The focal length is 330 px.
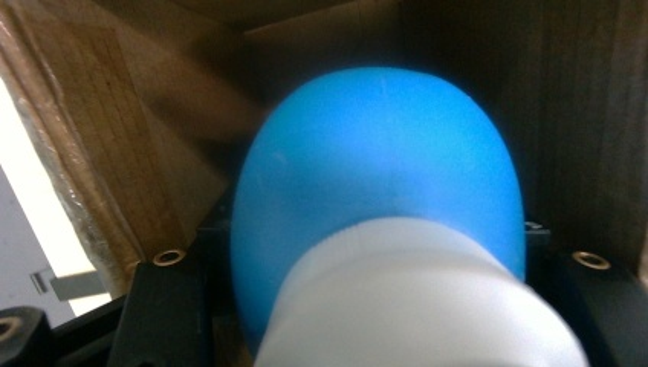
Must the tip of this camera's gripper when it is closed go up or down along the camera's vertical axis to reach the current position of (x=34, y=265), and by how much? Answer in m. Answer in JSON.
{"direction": "down", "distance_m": 0.067}

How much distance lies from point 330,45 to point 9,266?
1.150 feet

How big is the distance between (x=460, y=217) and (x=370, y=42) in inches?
6.27

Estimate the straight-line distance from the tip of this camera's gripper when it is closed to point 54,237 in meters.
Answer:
0.28

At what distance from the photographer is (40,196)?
25.8cm

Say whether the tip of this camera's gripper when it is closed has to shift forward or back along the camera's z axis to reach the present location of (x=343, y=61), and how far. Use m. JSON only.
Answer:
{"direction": "forward", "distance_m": 0.089}

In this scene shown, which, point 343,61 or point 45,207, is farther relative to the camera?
point 45,207

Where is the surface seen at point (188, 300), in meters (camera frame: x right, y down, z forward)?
(-0.027, 0.023, 0.065)

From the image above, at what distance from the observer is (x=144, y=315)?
0.201 feet

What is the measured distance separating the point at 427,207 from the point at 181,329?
5.2cm

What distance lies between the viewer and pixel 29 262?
0.983ft

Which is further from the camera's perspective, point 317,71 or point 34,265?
point 34,265

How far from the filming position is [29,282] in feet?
1.01

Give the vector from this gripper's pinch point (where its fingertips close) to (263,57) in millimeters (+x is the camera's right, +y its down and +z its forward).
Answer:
(-46, -83, 84)

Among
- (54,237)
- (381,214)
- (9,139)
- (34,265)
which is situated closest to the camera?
(381,214)

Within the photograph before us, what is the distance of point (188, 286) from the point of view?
0.225 feet

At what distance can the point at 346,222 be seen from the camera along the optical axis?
67 millimetres

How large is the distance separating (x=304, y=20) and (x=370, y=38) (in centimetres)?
4.0

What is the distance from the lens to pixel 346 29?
0.20 metres

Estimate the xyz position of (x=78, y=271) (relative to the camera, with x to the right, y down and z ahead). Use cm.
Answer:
(-20.5, 7.3, 27.5)

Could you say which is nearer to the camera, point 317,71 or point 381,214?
point 381,214

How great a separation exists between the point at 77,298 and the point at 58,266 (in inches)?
1.24

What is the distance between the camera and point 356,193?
0.07 meters

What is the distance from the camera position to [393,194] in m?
0.07

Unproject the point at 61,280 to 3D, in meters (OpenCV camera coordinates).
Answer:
(-0.222, 0.082, 0.278)

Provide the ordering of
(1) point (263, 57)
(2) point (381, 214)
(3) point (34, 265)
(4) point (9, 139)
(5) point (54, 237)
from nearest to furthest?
(2) point (381, 214), (1) point (263, 57), (4) point (9, 139), (5) point (54, 237), (3) point (34, 265)
